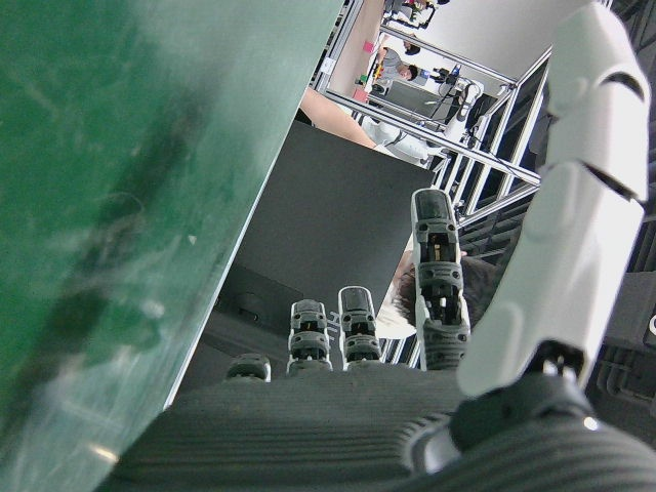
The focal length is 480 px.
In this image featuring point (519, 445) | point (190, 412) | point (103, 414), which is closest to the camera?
point (519, 445)

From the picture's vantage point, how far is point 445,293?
18.0cm

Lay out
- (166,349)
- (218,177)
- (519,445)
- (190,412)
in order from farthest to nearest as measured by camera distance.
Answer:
(166,349) > (218,177) > (190,412) > (519,445)

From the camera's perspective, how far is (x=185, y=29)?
0.089 meters

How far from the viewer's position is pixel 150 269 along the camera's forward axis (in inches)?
5.09

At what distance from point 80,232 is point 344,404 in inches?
2.13

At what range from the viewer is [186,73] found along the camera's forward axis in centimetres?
9.8

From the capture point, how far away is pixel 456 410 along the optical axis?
77mm

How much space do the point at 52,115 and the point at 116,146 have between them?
0.021 meters

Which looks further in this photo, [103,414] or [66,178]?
[103,414]

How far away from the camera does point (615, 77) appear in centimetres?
7.8

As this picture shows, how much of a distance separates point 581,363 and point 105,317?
98 mm

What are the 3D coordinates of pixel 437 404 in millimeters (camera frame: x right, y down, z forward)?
(19, 27, 82)

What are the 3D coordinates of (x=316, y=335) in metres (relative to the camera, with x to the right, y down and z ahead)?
(-0.006, 0.041, 0.227)

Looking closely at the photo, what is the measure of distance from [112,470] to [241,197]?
0.595 feet

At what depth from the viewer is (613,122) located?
0.074 m

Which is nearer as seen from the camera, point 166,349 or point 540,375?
point 540,375

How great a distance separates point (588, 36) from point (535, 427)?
0.220 ft

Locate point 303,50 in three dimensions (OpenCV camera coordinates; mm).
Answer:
(-14, -107, 257)

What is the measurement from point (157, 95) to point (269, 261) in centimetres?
53.4

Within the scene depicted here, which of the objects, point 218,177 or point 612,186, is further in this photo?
point 218,177

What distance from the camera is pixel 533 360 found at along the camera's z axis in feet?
0.236

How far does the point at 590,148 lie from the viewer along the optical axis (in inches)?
2.93
